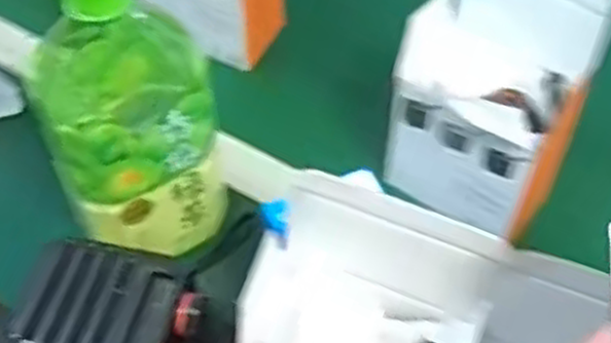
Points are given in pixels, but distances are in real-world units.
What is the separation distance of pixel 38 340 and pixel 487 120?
0.287 meters

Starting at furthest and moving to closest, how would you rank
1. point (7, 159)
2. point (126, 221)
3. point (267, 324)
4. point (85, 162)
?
point (7, 159) → point (126, 221) → point (85, 162) → point (267, 324)

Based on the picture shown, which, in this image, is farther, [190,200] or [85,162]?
[190,200]

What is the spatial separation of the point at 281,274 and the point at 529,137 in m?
0.199

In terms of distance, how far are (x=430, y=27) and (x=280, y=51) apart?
0.834ft

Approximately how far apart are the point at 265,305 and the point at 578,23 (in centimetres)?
24.4

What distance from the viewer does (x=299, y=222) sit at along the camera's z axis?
0.359m

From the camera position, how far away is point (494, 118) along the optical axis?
48.8 cm

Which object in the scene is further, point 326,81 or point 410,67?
point 326,81

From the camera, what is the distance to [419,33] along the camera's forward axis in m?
0.505

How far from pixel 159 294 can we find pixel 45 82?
0.139 meters

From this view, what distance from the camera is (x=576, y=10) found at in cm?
46.0

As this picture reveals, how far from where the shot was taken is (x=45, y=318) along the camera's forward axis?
46.5 centimetres

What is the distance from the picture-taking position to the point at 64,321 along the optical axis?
0.465 m

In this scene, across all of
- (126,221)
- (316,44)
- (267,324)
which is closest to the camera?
(267,324)

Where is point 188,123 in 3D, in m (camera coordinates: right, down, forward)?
(-0.065, -0.027, 0.457)

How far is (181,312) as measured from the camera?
484 mm

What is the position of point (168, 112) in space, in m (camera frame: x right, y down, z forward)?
(-0.074, -0.032, 0.443)

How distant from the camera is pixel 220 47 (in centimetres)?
66.1

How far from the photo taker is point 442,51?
50.5 cm

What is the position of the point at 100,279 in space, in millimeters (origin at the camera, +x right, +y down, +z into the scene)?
(-119, 63, 476)

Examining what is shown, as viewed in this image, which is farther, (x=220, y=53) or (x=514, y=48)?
(x=220, y=53)

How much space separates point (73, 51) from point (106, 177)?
0.260 ft
